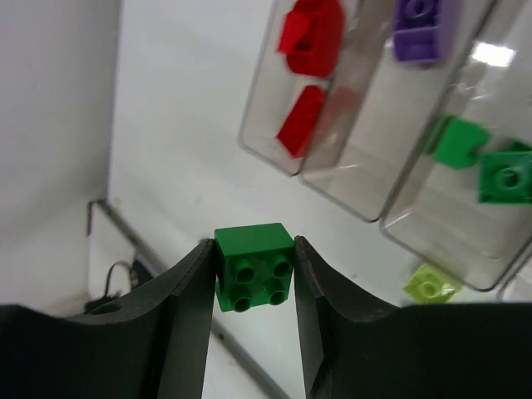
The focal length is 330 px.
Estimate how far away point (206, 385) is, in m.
0.54
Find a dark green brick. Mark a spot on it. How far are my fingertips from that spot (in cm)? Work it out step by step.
Where the fingertips would meet: at (256, 244), depth ≈ 14.9 cm
Dark green brick: at (253, 268), depth ≈ 12.8 cm
Forward = object depth − fingertip depth = 12.8 − 14.9 = -2.1 cm
Right of the fingertips ≈ 0.0 cm
Down from the fingertips ≈ 0.7 cm
Total distance = √(forward² + right² + down²) = √((-2.1)² + 0.0² + 0.7²) = 2.2 cm
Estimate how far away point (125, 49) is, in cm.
55.0
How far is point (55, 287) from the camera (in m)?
0.79
